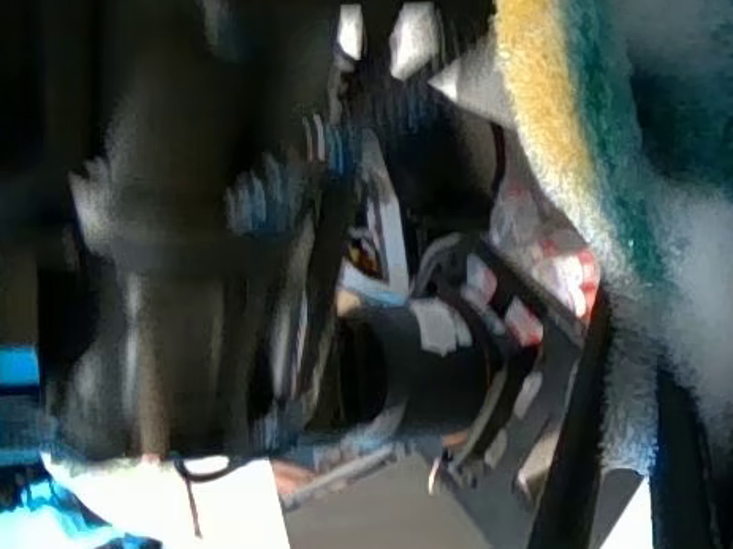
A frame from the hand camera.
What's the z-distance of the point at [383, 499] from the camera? Its depth is about 1935 mm.
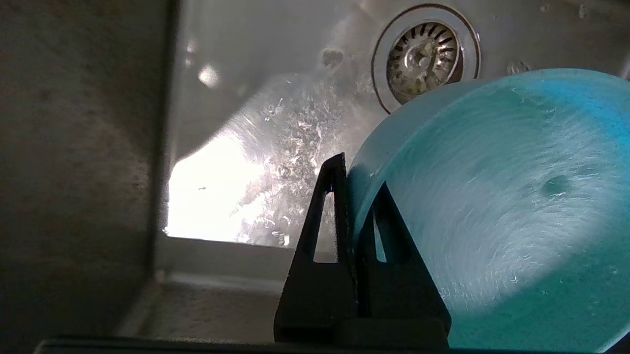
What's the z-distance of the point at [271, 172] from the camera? Its depth is about 330 mm.
